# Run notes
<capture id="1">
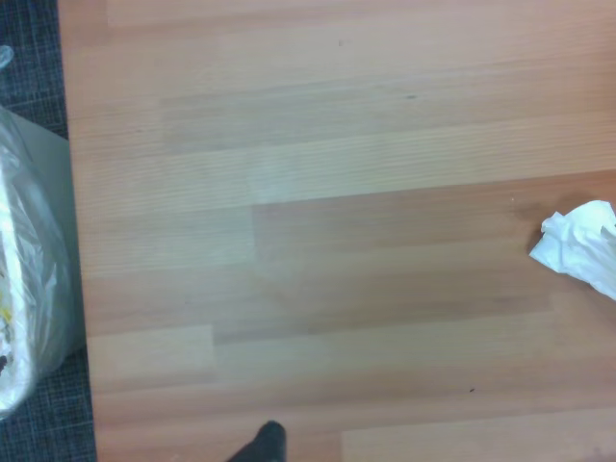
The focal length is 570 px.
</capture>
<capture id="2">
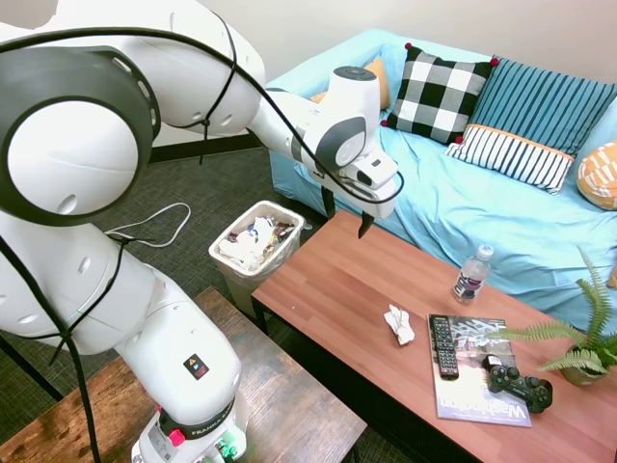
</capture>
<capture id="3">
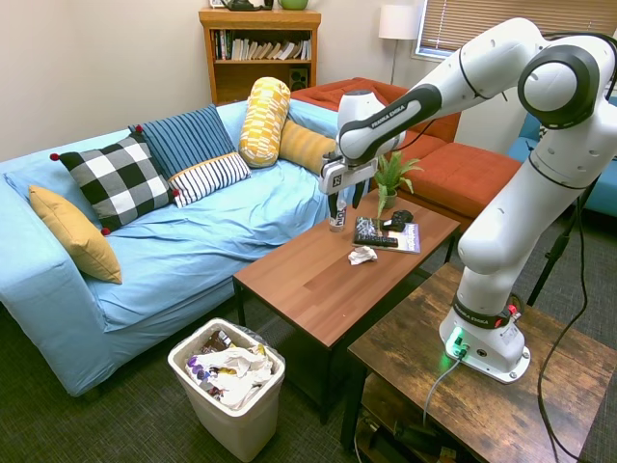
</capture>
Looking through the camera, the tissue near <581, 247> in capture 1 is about 16 inches away.
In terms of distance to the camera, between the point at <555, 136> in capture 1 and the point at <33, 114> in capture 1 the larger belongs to the point at <33, 114> in capture 1.
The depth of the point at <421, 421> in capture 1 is 16 inches.
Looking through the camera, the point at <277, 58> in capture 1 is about 17 inches away.
